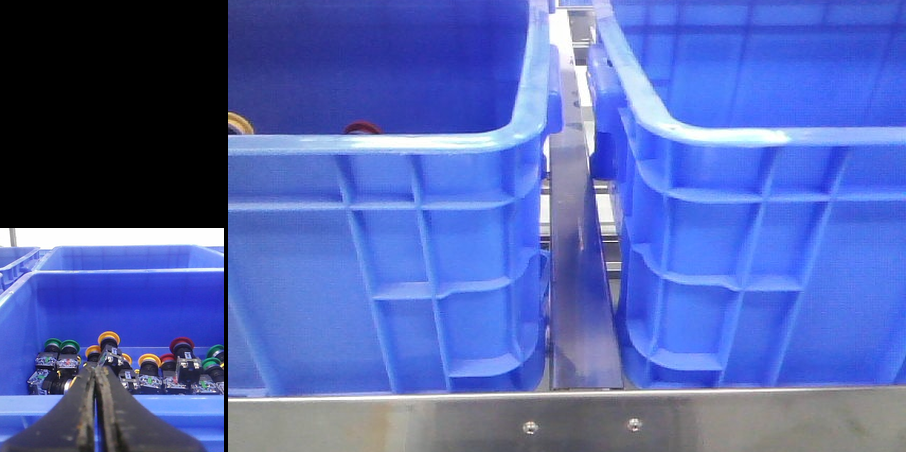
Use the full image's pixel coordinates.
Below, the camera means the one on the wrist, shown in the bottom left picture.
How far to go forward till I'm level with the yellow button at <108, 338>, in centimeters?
27.1 cm

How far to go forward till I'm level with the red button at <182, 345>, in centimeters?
24.6 cm

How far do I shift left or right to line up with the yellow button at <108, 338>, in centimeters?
Right by 3.0 cm

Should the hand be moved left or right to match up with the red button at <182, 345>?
Right

